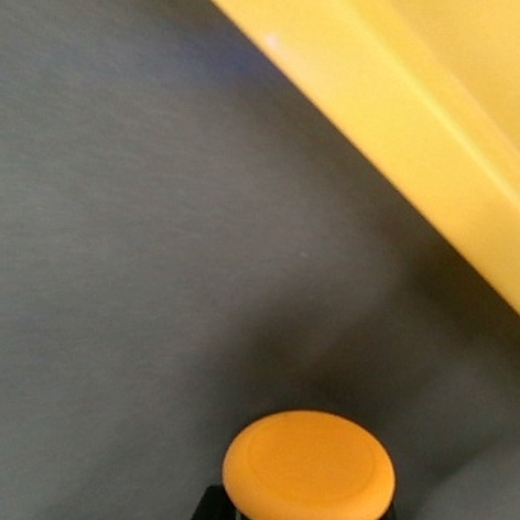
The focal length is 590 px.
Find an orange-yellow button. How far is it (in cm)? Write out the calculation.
Location: (307, 473)
Edges: (224, 474), (393, 474)
Size in the image = 393 - 224 = 169 px
Real size ≈ 3.7 cm
Depth = focal length × real size / size in the image = 590 × 3.7 / 169 = 12.9 cm
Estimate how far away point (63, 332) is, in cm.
13.8
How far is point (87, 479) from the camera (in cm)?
15.4
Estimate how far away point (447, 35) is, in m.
0.123
